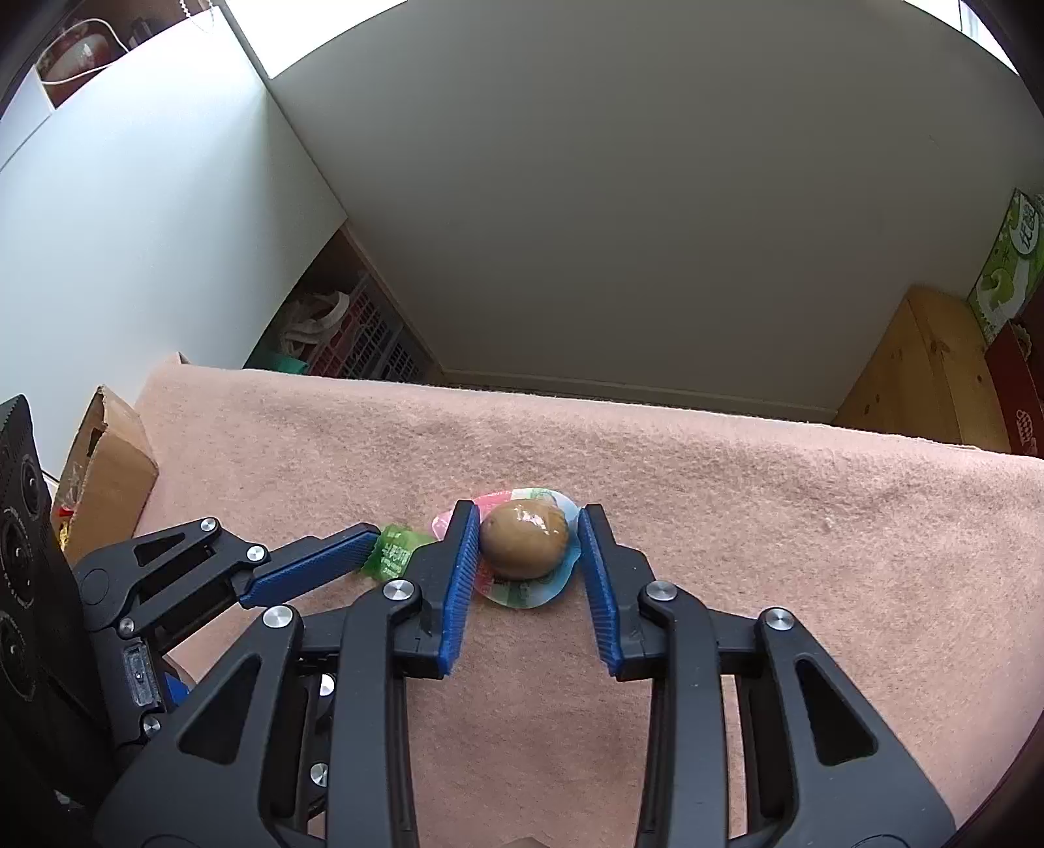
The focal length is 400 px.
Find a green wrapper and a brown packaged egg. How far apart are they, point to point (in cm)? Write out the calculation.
Green wrapper: at (397, 543), depth: about 13.0 cm
Brown packaged egg: at (523, 537), depth: about 11.3 cm
Difference in the image plane: about 4.5 cm
Depth difference = 13.0 - 11.3 = 1.7 cm
Distance = sqrt(difference in the image plane^2 + depth difference^2) = sqrt(4.5^2 + 1.7^2) = 4.8 cm
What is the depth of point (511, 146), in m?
0.423
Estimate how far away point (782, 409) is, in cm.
72.6
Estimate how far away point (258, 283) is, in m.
0.476
